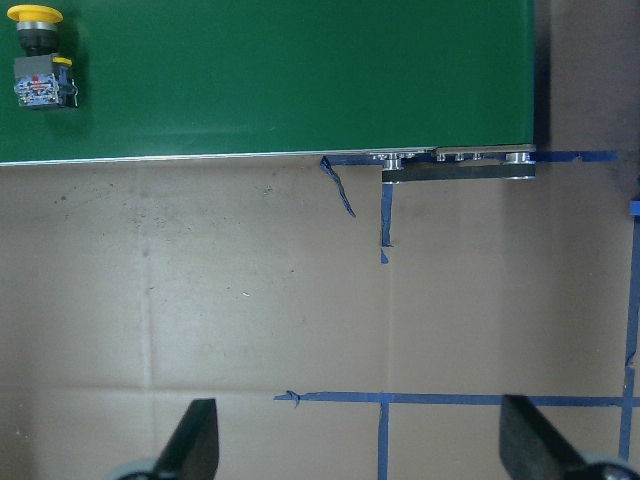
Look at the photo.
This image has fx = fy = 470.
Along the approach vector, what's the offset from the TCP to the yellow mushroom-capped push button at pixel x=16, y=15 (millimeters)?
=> Around 244 mm
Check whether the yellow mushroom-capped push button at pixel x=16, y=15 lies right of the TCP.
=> No
